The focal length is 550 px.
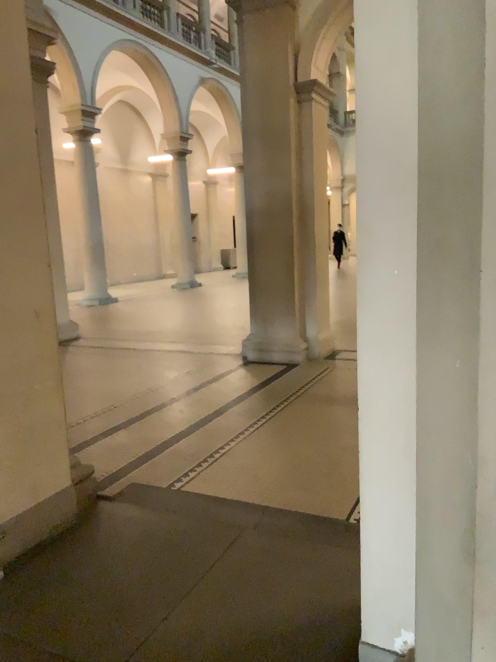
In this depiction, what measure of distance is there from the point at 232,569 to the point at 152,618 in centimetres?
43

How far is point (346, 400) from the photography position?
482 centimetres

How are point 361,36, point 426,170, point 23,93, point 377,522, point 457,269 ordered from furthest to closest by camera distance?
point 23,93 > point 377,522 > point 361,36 > point 426,170 > point 457,269

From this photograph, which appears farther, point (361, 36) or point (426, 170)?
point (361, 36)

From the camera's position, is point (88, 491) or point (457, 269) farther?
point (88, 491)

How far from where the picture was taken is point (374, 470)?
1.63 meters

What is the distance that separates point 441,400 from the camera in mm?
1381

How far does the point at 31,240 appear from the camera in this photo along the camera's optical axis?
271 centimetres

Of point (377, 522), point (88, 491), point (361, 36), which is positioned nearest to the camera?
point (361, 36)

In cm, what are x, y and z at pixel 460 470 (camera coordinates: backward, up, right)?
(-137, -36, 53)

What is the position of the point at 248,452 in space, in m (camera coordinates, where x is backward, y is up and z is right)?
(-3.79, -0.89, 0.01)

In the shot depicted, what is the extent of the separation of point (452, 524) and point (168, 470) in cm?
245

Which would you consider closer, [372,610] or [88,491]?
[372,610]

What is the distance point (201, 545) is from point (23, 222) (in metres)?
1.79

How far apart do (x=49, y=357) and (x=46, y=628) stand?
48.4 inches

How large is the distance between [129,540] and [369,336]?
73.0 inches

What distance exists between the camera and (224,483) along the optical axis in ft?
11.0

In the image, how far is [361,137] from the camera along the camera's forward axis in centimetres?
153

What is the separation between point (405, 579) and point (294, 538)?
1.19 meters

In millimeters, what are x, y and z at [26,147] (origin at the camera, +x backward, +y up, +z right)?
(-2660, 850, -1066)

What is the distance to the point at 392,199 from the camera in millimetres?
1477

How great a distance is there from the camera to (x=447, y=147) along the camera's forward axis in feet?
4.20

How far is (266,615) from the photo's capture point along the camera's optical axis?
2.17 metres
